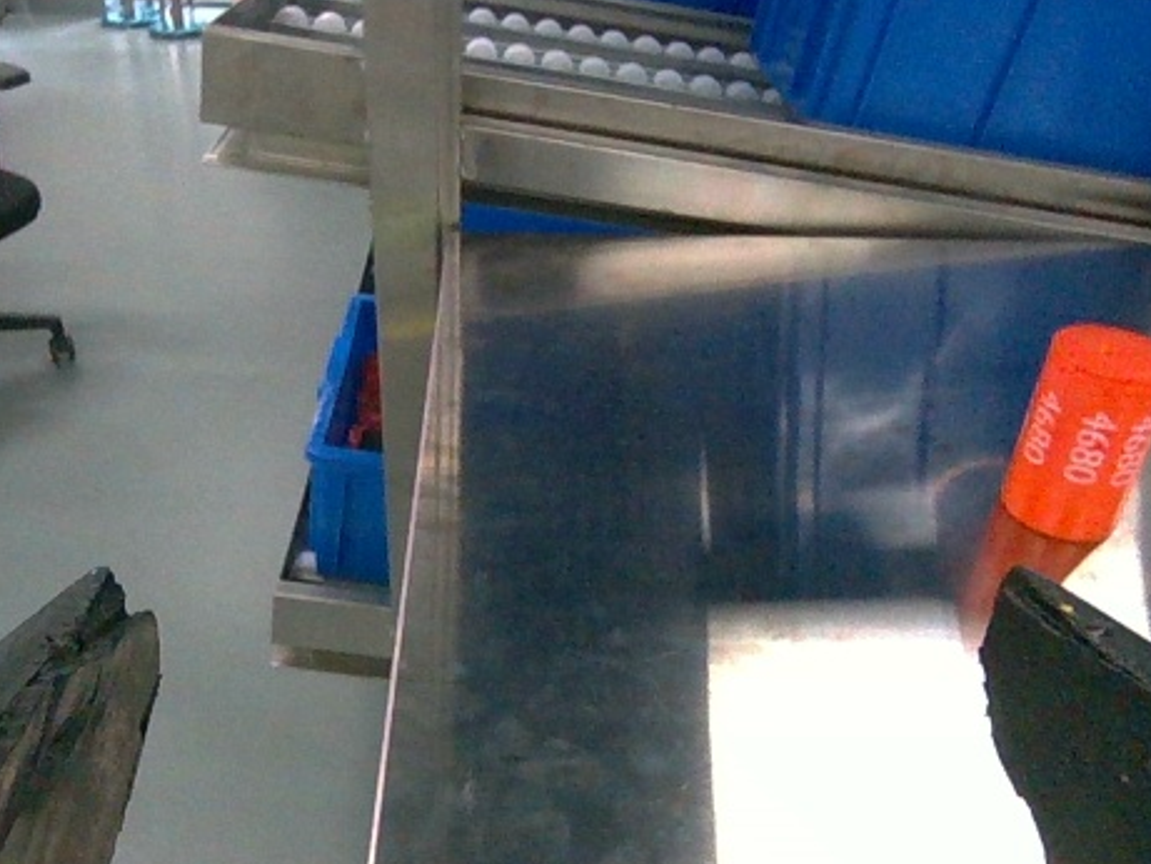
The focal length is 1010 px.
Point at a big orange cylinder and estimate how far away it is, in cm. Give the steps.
Pixel: (1107, 385)
Edge pixels: (1046, 532), (1127, 330)
Span in pixels = √((1127 - 1046)² + (532 - 330)²) = 218 px
Actual span ≈ 9.2 cm
Distance from the camera = focal length × actual span / span in pixels = 1010 × 9.2 / 218 = 42.6 cm
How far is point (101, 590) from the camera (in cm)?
9.4
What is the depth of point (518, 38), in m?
1.02
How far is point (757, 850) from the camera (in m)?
0.30
